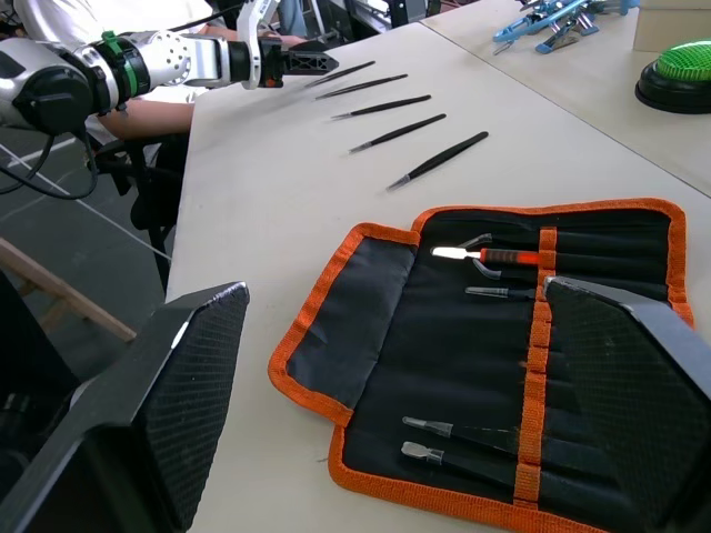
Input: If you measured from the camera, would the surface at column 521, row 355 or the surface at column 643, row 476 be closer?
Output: The surface at column 643, row 476
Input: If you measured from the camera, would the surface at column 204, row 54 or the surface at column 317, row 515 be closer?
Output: The surface at column 317, row 515
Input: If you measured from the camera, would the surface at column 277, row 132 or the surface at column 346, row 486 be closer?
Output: The surface at column 346, row 486
